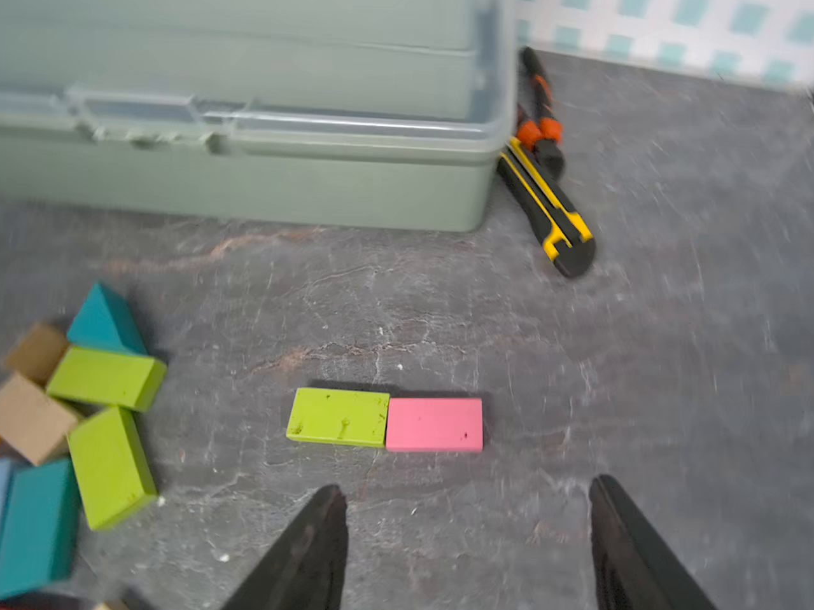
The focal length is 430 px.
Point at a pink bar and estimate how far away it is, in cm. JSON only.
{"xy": [435, 425], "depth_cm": 27.1}
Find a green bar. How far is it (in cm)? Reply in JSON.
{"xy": [339, 416], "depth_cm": 27.3}
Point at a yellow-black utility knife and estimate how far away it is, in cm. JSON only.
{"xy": [552, 204], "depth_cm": 35.5}
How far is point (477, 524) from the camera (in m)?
0.258
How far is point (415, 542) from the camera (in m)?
0.253
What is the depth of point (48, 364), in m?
0.289
